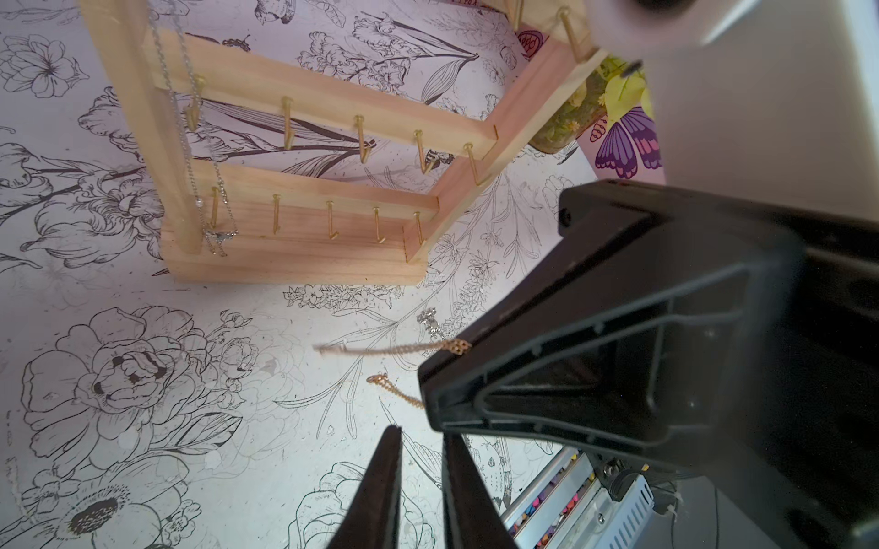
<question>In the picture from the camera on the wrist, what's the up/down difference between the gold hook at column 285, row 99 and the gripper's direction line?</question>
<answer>Up: 8.9 centimetres.</answer>
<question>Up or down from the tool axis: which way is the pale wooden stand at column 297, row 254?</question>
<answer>Down.</answer>
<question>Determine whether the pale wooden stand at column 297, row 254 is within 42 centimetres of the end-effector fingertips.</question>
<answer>Yes.</answer>
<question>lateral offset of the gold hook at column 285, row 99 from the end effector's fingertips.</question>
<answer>Left: 7.4 centimetres.</answer>
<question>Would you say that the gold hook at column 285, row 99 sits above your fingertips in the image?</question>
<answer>Yes.</answer>
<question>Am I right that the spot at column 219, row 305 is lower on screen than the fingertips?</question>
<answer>No.</answer>
